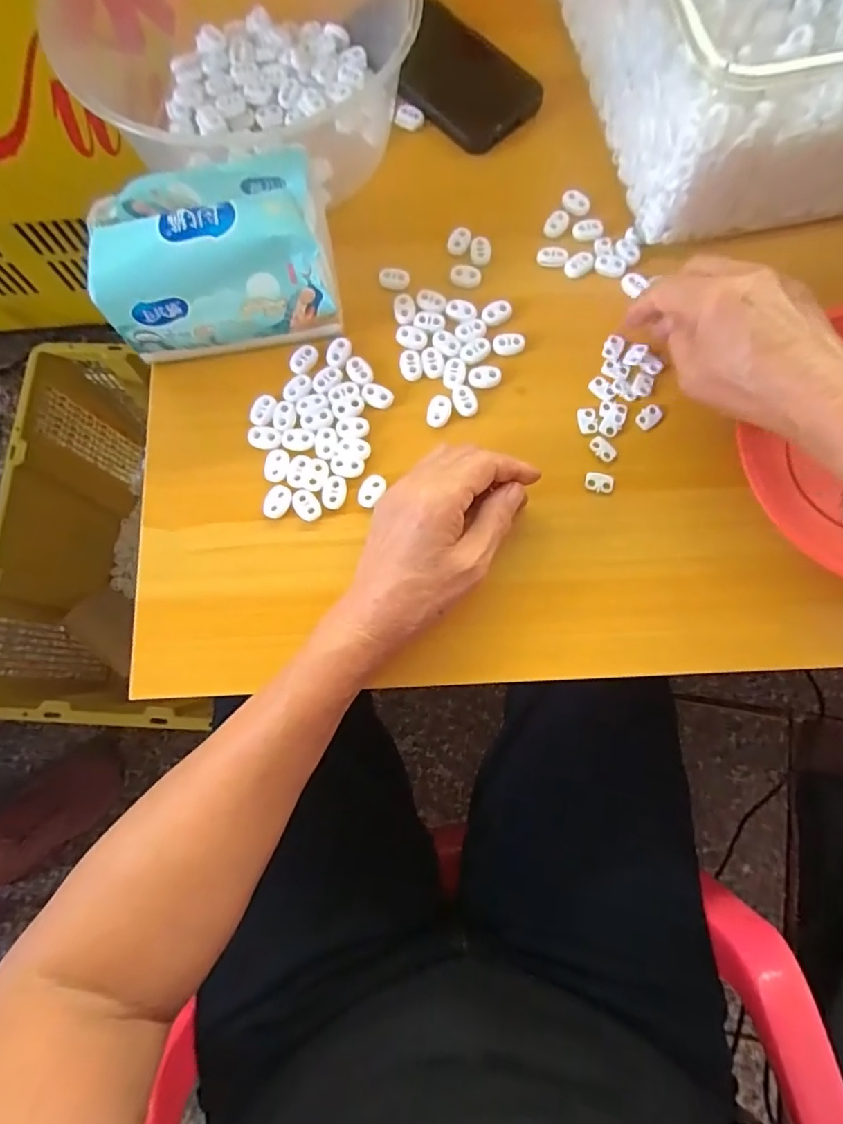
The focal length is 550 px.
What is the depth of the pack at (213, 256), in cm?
36.4
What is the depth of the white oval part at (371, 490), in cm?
36.7
